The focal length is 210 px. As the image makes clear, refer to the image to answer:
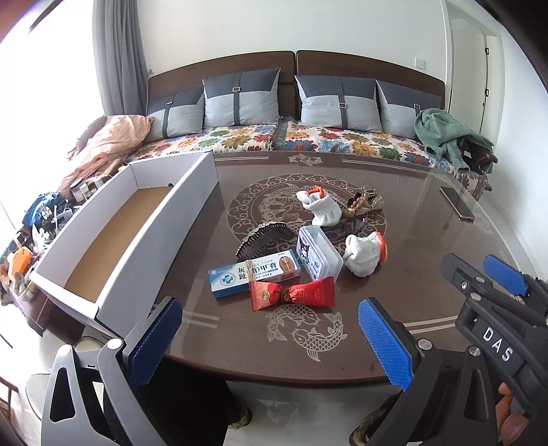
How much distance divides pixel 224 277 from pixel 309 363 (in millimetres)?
177

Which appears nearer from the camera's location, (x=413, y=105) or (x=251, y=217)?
(x=251, y=217)

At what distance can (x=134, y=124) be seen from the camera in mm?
1189

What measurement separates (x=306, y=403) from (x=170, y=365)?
1.789 ft

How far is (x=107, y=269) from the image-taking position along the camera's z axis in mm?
365

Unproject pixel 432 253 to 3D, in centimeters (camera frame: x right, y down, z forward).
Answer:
(34.7, 3.2, 34.4)

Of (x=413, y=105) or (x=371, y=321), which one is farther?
(x=413, y=105)

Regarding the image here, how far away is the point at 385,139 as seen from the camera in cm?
108.5

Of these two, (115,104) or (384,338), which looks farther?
(115,104)

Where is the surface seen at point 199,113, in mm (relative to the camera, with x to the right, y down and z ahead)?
(-510, -927, 1316)

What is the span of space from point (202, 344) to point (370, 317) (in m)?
0.251

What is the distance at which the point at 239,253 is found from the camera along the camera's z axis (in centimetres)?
37.2

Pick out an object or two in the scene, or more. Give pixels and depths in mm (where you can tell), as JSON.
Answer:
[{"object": "clear plastic case", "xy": [319, 257]}, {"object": "blue-white medicine carton", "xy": [257, 276], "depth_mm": 317}, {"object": "white cardboard box", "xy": [113, 237], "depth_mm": 443}, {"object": "dark hair comb", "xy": [264, 237], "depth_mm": 394}, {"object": "hair clip", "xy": [363, 202], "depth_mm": 422}, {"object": "red packet", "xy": [291, 293], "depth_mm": 293}]

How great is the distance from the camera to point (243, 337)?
0.271 meters

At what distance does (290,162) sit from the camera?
25.96 inches

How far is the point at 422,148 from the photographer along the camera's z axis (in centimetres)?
102.2

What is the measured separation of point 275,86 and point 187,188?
4.153 feet

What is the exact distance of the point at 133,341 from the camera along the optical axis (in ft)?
0.217
